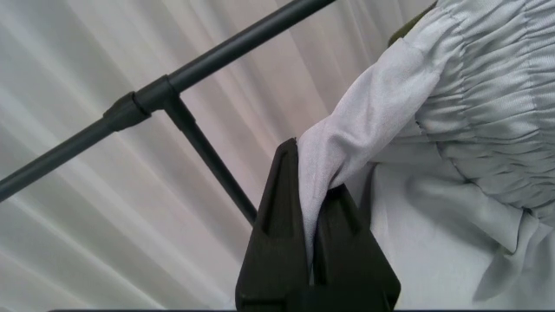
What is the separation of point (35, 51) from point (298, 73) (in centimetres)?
78.5

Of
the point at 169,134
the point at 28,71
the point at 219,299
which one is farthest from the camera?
the point at 219,299

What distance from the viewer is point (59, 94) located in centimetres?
81.5

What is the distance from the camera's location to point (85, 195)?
0.974 meters

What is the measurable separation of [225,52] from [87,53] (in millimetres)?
671

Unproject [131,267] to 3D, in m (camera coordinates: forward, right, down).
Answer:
(1.118, -0.582, 0.442)

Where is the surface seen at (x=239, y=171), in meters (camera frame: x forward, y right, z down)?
(1.114, -0.143, 0.054)

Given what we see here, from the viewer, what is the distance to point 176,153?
103.4 centimetres

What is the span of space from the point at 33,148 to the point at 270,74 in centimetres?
78.8

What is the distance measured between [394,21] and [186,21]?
2.352ft

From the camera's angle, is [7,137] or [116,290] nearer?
[7,137]

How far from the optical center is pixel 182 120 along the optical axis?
0.352 m

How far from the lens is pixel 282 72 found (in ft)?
3.261

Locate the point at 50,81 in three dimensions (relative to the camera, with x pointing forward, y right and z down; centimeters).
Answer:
(79.6, -65.0, -22.2)

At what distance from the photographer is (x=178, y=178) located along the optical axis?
1.043m

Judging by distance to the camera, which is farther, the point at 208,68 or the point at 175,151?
the point at 175,151

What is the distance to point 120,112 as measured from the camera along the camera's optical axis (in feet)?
1.091

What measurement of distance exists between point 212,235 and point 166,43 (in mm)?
727

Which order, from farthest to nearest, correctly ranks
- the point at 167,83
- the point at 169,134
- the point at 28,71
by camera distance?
the point at 169,134, the point at 28,71, the point at 167,83

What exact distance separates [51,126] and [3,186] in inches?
20.32

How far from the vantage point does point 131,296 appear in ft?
3.792

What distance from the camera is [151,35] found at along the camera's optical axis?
0.817 m

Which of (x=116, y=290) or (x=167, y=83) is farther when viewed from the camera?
(x=116, y=290)
